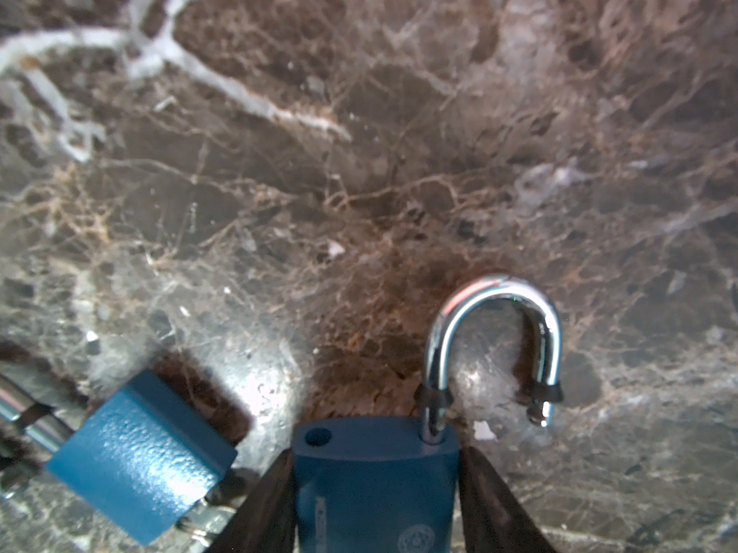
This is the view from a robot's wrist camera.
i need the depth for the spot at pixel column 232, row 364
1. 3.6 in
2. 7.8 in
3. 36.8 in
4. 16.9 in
1
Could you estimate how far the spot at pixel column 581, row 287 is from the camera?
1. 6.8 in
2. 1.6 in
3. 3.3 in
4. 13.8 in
3
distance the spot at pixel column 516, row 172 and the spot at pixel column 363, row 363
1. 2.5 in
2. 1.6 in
1
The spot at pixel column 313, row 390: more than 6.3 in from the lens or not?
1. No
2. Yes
1
